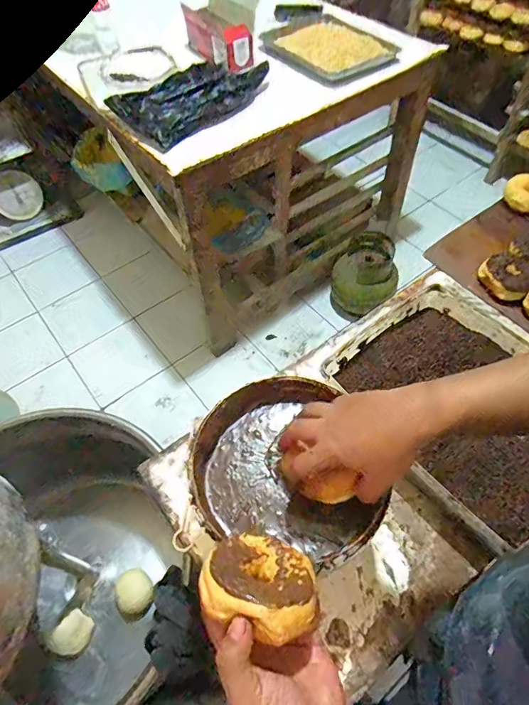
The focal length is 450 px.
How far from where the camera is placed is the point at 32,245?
7.400ft

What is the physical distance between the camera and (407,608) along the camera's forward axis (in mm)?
561

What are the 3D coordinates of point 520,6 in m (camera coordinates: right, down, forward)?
(1.107, -1.495, 1.926)

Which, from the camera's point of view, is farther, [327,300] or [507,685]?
[327,300]

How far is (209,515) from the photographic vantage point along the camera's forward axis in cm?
47.3

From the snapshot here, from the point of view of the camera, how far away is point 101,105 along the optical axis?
1295 mm

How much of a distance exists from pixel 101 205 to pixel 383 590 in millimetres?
2510

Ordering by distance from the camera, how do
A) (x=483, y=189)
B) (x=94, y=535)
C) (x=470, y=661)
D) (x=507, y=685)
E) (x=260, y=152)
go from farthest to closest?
(x=483, y=189), (x=260, y=152), (x=94, y=535), (x=470, y=661), (x=507, y=685)

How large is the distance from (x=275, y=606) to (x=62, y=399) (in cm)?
162.0

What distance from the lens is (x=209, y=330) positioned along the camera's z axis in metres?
1.751

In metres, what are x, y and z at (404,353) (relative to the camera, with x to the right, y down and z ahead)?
(0.235, 0.002, 0.746)

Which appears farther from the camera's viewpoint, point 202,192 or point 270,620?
point 202,192

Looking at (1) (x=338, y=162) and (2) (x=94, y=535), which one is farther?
(1) (x=338, y=162)

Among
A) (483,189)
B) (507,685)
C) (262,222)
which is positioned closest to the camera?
(507,685)

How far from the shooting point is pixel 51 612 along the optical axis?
0.908m

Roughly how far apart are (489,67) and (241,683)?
280.0cm

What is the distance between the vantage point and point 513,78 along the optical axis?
2.203 metres

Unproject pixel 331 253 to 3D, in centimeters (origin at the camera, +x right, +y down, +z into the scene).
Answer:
(26.9, -39.7, 178.6)

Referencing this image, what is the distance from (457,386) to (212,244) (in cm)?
136.7

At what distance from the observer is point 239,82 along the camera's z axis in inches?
50.05

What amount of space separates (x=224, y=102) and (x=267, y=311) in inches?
30.51

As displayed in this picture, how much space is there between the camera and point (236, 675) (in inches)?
12.54

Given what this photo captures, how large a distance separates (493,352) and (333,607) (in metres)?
0.468
